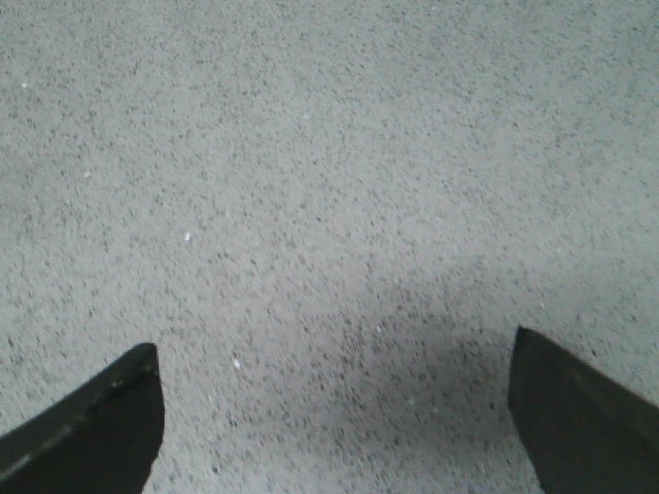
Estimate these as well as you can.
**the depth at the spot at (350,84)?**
366 millimetres

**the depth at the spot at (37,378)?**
287 millimetres

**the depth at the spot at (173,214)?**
326 millimetres

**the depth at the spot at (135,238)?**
320 millimetres

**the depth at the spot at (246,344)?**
292 millimetres

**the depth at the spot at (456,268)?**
309 millimetres

